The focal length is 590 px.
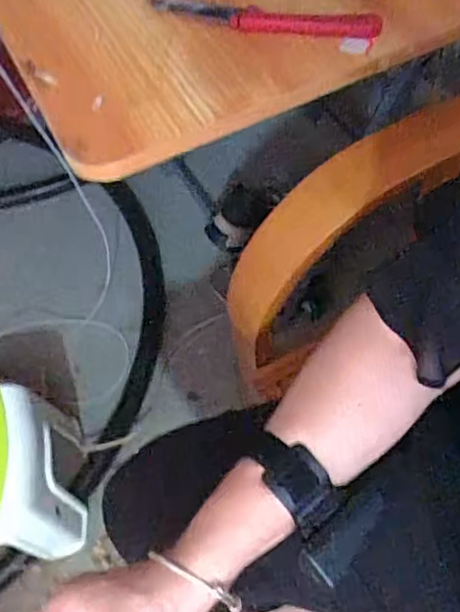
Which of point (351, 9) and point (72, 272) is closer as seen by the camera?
point (351, 9)

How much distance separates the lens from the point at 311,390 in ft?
1.35

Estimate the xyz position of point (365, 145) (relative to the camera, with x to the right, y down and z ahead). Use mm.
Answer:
(127, -150, 544)

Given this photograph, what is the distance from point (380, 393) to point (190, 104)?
0.840 feet

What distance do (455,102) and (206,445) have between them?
0.40 metres

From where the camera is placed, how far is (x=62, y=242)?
139.8 cm

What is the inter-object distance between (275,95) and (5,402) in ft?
2.04

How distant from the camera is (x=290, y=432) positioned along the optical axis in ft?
1.33

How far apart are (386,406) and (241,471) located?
10.8 cm

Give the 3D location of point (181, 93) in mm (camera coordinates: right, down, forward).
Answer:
(-38, -167, 463)

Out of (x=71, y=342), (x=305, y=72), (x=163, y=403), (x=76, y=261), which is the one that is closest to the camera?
(x=305, y=72)

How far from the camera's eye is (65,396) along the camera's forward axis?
105.6 cm

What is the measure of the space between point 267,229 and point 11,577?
66.3 centimetres

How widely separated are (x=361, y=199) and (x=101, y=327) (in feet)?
2.38

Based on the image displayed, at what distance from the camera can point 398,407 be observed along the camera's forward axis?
0.41 meters

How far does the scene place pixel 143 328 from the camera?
3.796 ft

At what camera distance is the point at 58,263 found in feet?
4.66

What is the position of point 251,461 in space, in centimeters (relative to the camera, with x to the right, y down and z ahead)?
(1.5, 10.4, 39.9)

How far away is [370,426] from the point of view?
402 mm

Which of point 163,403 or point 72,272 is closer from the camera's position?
point 163,403

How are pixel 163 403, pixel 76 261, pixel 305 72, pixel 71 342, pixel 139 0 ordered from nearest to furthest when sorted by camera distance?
pixel 305 72
pixel 139 0
pixel 163 403
pixel 71 342
pixel 76 261

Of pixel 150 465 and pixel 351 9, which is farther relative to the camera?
pixel 150 465

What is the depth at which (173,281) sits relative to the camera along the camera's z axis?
1.20 m
